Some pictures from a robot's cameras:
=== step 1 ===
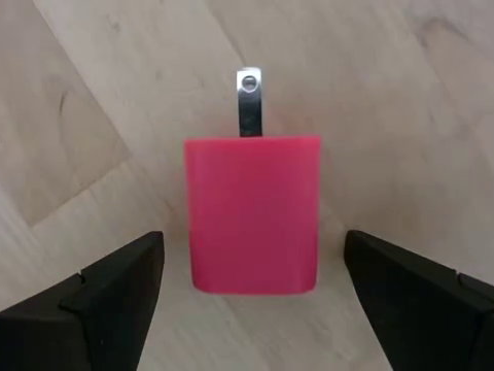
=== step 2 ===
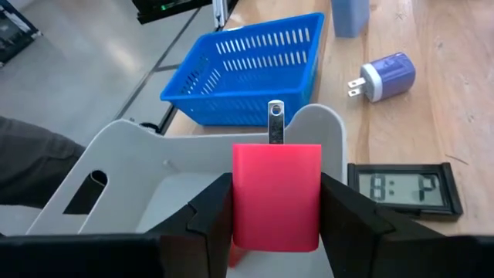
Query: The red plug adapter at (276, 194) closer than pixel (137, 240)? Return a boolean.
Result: false
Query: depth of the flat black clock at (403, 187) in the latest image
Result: 0.161 metres
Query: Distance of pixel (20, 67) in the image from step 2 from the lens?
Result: 3.782 metres
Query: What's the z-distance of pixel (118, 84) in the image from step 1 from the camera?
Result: 0.106 metres
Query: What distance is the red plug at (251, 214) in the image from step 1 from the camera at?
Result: 0.074 metres
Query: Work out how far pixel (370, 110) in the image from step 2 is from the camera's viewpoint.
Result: 0.221 metres
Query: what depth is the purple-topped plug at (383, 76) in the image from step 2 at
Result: 0.202 metres
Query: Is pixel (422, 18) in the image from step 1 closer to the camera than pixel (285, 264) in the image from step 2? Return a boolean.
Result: true
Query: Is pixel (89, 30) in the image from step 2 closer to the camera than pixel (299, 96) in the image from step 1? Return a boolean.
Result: false
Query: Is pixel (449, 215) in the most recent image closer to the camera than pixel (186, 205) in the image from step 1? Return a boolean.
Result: false
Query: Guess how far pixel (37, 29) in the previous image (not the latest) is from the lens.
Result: 0.105 metres
